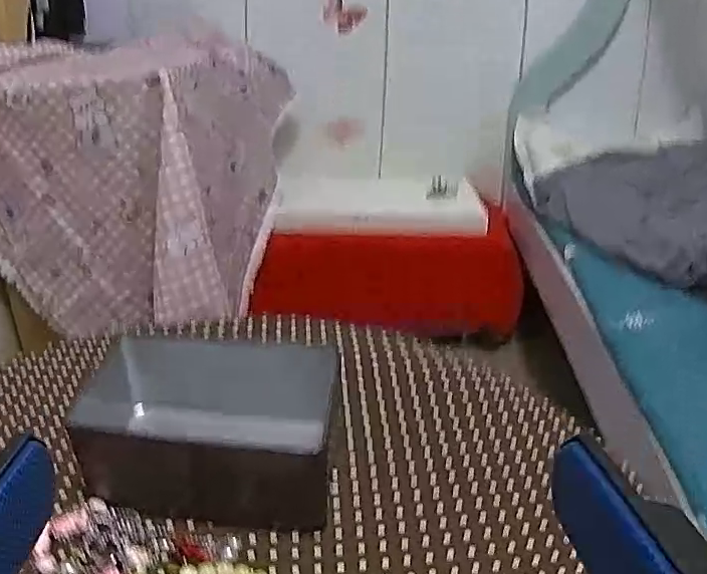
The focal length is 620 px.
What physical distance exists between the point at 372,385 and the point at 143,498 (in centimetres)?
18.4

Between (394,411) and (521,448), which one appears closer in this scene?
(521,448)

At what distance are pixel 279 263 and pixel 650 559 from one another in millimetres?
1498

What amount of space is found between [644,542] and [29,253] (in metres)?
1.25

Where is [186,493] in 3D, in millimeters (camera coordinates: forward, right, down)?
(313, -88, 112)

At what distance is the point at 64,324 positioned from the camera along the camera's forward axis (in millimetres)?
1172

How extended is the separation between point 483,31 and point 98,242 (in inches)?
46.33

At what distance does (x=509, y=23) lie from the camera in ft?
5.24

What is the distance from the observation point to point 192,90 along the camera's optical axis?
1.09 metres

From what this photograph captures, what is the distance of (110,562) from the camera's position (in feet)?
0.94

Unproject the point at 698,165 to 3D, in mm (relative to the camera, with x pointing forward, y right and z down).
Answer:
(1389, 887, -301)

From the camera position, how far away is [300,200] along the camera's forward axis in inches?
64.58

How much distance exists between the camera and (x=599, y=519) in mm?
95

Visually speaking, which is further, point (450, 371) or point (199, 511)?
point (450, 371)

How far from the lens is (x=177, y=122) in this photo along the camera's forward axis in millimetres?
1004

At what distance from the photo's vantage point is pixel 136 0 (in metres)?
1.55

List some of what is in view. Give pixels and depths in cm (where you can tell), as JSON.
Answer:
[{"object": "open grey box", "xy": [213, 426]}, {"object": "red box", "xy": [384, 266], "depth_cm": 156.3}]

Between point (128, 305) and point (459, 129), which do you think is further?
point (459, 129)
